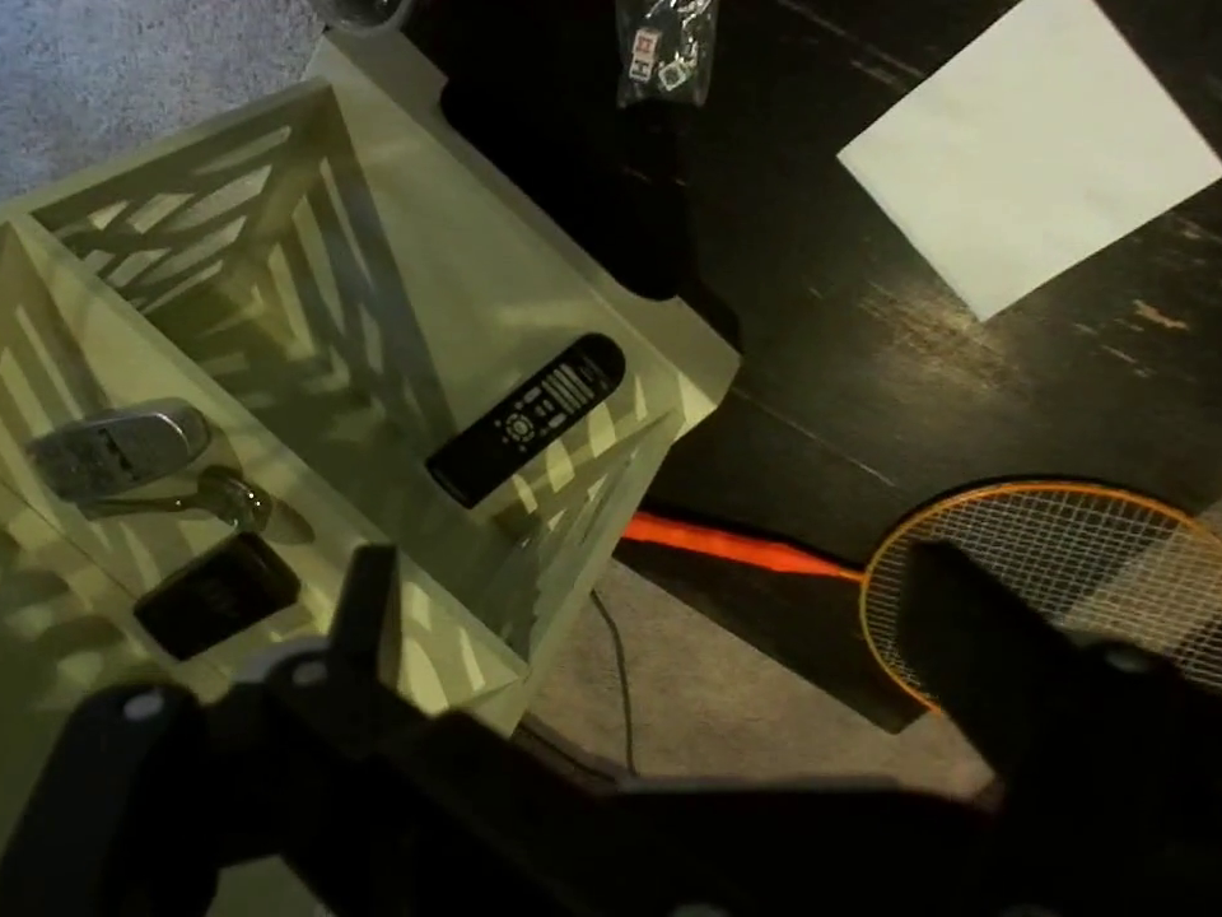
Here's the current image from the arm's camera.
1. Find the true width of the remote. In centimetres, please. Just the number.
5.4
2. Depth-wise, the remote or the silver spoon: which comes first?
silver spoon
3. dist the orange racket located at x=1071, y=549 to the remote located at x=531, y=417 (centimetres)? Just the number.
46.6
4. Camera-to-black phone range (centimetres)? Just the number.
57.4
